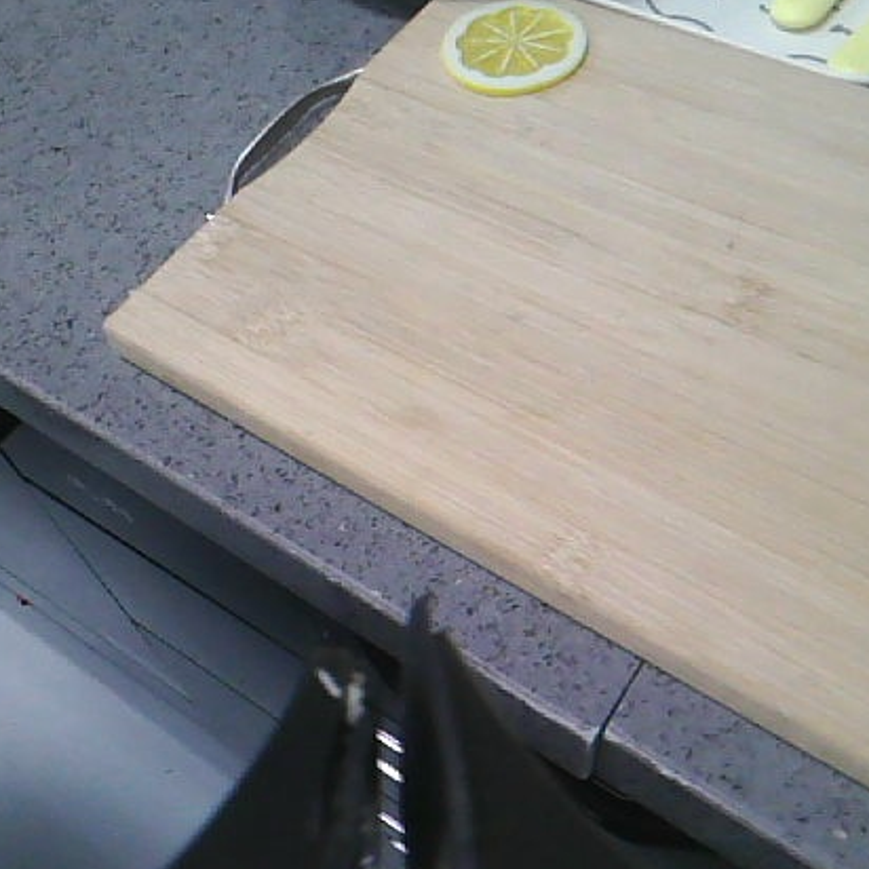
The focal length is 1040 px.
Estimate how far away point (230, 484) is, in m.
0.345
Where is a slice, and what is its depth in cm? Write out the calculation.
Pixel: (509, 47)
Edge pixels: (441, 47), (587, 47)
Size in pixels = 587 - 441 = 146 px
True size ~ 5.8 cm
Distance from the camera = focal length * true size / size in pixels = 1040 * 5.8 / 146 = 41.3 cm
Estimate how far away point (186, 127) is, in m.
0.449
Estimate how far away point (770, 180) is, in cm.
37.0
